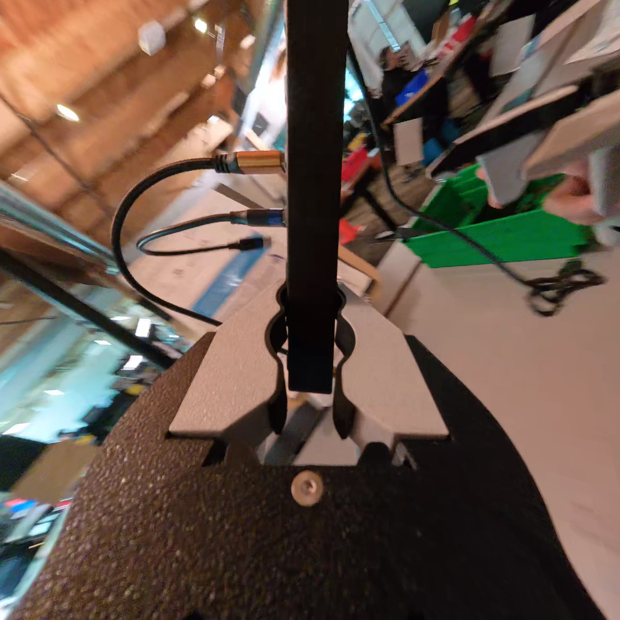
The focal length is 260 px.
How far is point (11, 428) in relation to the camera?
4.549m

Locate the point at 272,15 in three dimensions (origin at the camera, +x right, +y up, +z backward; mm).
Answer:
(-498, 3873, -3416)

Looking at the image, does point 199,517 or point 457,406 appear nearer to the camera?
point 199,517

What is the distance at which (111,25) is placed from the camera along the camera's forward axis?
2.475m

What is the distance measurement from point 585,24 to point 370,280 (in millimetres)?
1275

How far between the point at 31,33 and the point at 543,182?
3.822m

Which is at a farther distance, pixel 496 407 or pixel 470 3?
pixel 470 3

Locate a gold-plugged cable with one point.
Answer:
(258, 162)

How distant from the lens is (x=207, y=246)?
55.7cm

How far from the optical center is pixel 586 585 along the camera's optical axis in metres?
0.197

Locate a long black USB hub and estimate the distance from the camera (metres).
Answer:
[313, 134], 0.094 metres

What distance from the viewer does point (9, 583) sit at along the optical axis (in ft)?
8.203

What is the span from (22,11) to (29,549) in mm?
4989

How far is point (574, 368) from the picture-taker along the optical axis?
0.289 m

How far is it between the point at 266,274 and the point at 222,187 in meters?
0.258

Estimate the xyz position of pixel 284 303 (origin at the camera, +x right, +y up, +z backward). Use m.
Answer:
(-0.012, 0.003, -0.121)

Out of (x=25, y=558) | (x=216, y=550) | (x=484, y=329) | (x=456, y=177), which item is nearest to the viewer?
(x=216, y=550)

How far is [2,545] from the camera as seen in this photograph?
170.9cm

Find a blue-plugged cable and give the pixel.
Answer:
(265, 217)

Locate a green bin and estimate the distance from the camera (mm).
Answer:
(503,241), 416 mm

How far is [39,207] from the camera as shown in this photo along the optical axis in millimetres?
2599
